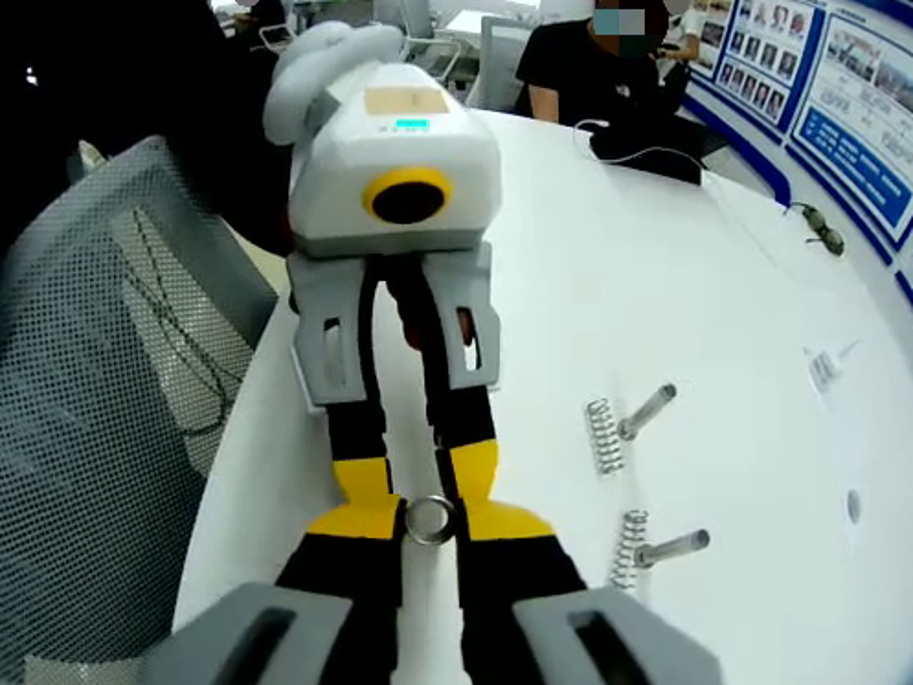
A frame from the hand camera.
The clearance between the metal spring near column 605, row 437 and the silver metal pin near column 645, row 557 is 2.2 inches.
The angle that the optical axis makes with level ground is 53 deg.
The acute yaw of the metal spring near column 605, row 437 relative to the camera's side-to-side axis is 85 deg.
